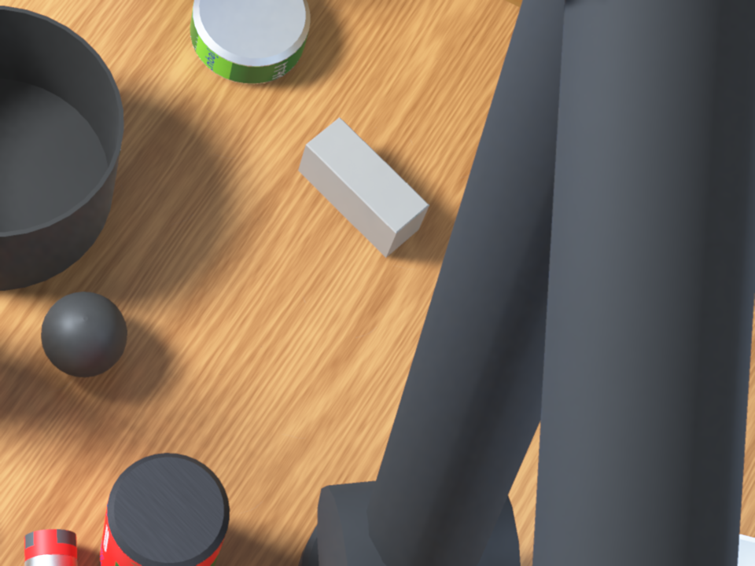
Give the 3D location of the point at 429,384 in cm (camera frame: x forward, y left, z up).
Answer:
(100.0, -2.6, -5.2)

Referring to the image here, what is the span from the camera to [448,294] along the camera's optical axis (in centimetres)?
93.7

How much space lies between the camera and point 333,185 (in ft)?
4.529

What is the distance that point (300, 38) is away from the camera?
4.633 feet

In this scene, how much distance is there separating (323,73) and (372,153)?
0.327ft

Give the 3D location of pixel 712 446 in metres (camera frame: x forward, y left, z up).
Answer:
(0.691, -0.118, -0.057)

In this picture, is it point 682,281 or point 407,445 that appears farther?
point 407,445

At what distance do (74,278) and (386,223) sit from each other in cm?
21.7

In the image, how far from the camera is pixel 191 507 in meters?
1.184

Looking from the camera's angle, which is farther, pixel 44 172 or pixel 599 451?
pixel 44 172

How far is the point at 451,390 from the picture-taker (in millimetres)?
984

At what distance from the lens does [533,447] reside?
1355 mm

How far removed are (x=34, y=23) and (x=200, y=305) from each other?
0.727ft

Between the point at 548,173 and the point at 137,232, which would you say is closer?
the point at 548,173

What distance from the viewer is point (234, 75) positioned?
1414 mm

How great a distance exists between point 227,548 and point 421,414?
312 mm

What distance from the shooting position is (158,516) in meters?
1.178
